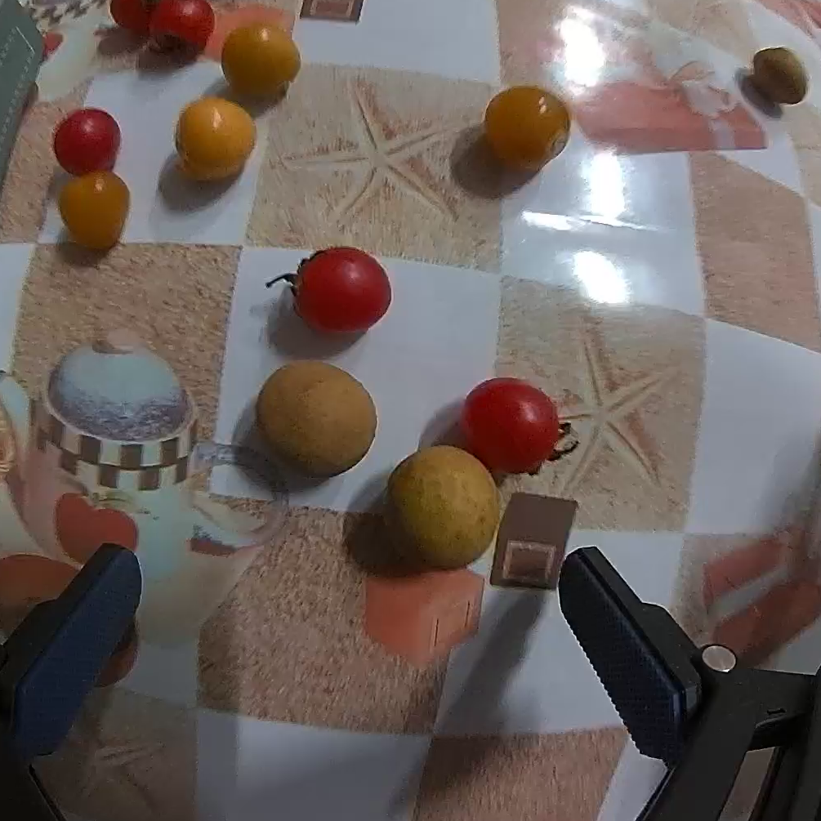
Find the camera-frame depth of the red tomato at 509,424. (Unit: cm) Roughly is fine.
That's 10 centimetres.
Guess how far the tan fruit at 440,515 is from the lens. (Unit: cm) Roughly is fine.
Roughly 10 centimetres.
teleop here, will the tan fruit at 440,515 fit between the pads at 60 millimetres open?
yes
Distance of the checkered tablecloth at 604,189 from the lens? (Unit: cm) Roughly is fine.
Roughly 12 centimetres from the viewpoint.
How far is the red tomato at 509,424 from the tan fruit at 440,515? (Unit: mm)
About 24 millimetres apart.
